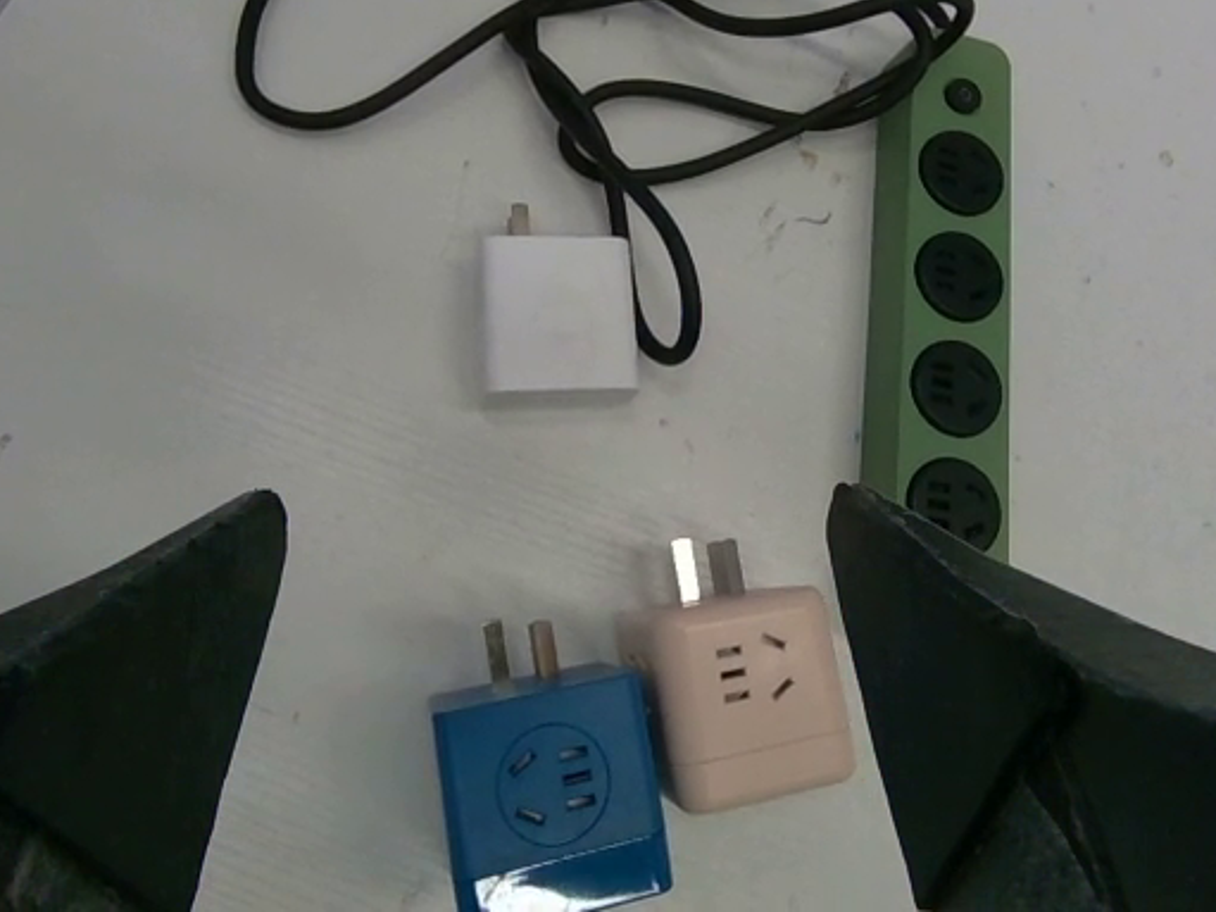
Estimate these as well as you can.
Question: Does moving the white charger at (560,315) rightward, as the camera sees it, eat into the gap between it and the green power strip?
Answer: Yes

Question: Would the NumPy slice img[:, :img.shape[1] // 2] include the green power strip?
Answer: No

